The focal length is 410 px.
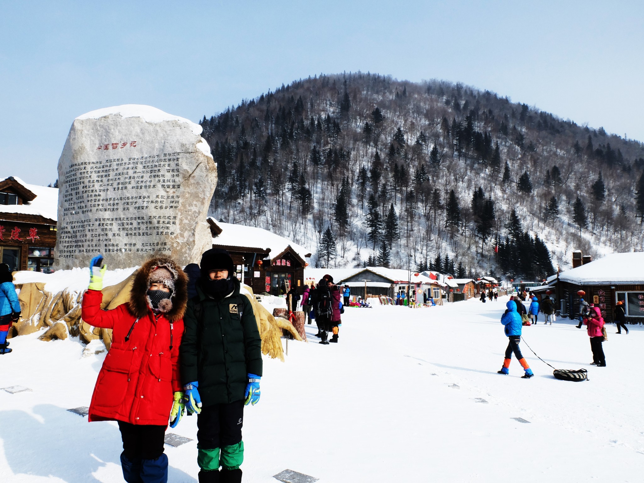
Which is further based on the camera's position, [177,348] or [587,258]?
[587,258]

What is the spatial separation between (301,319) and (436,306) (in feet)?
108

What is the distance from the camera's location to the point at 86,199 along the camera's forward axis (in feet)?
28.0

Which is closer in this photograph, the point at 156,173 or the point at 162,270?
the point at 162,270

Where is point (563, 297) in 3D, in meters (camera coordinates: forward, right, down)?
(27.09, 16.12, 3.73)

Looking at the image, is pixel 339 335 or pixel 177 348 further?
pixel 339 335

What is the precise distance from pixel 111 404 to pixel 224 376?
0.67m

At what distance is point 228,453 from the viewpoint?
8.70 feet

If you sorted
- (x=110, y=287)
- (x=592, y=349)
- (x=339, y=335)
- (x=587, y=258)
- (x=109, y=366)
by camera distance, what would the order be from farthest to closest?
(x=587, y=258) → (x=339, y=335) → (x=592, y=349) → (x=110, y=287) → (x=109, y=366)

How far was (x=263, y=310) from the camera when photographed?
7.83m

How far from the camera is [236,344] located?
2711 millimetres

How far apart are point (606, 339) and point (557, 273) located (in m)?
22.4

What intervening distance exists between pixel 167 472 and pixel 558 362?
1009 cm

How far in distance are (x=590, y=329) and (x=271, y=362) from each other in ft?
24.1

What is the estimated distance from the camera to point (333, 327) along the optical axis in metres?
10.6

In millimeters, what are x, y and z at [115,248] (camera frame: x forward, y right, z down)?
(8172, -4164, 143)

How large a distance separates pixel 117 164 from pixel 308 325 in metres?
9.04

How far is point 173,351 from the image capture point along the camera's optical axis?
2598 mm

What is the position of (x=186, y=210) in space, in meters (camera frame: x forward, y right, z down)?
(8.08, -2.70, -0.62)

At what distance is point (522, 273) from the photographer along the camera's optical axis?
75562 mm

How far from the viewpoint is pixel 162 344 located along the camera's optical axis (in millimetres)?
2551

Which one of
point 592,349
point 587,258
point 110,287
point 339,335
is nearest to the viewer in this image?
point 110,287

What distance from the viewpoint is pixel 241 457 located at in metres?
2.69
